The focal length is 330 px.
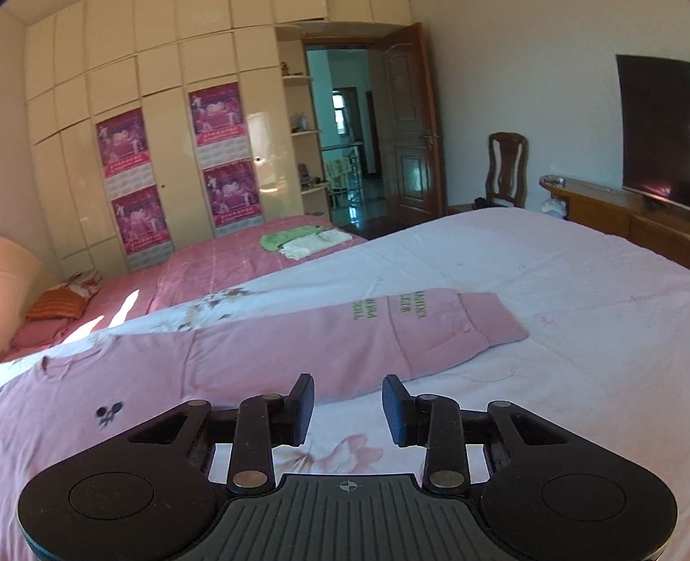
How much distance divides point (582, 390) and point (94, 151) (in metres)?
2.700

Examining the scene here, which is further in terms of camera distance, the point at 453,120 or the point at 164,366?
the point at 453,120

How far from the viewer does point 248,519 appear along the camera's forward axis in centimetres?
4.5

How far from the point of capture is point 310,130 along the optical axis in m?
2.457

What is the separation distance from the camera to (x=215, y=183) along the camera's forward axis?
7.325 ft

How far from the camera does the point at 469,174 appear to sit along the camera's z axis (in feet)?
8.320

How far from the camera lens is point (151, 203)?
2.080 m

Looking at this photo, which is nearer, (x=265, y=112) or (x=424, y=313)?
(x=424, y=313)

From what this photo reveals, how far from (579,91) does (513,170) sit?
792mm

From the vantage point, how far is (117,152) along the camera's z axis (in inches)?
72.74

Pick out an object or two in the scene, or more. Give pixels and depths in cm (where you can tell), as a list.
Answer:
- chair (506,171): 213.7 cm
- television (663,135)

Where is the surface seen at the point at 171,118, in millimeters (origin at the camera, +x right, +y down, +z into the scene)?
(-1213, -1157, 1933)

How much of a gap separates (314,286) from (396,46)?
316.4cm

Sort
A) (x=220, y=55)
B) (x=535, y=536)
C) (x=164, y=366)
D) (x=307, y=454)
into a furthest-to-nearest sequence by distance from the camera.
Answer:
(x=220, y=55), (x=164, y=366), (x=307, y=454), (x=535, y=536)

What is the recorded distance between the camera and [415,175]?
310.0 cm

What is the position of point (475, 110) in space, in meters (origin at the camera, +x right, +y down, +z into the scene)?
(0.997, -1.329, 2.223)

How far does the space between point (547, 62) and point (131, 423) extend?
7.968 feet

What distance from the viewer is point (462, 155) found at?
8.343 feet
